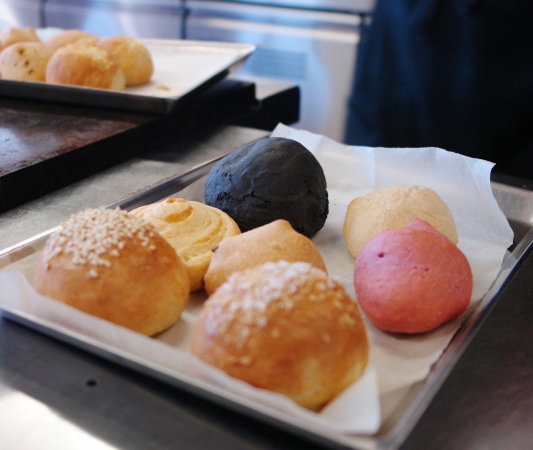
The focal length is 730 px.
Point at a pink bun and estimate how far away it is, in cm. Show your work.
Location: (412, 279)
Edges: (353, 277), (471, 281)
Apparent span = sqrt((471 - 353)^2 + (281 - 277)^2) = 118 px
Actual span: about 7.7 cm
Depth = focal length * actual span / apparent span = 730 * 7.7 / 118 = 47.6 cm
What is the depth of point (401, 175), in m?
0.658
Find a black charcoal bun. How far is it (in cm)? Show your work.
Location: (269, 185)
Edges: (207, 177), (327, 194)
Apparent span = sqrt((327 - 207)^2 + (194 - 177)^2) = 121 px
Actual span: about 9.7 cm
Depth = focal length * actual span / apparent span = 730 * 9.7 / 121 = 58.5 cm
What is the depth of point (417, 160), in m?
0.652
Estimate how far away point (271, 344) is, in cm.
40.0
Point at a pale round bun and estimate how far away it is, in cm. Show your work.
Location: (283, 331)
Edges: (202, 309), (367, 355)
Apparent span = sqrt((367 - 202)^2 + (355 - 309)^2) = 171 px
Actual span: about 9.5 cm
Depth = focal length * actual span / apparent span = 730 * 9.5 / 171 = 40.6 cm
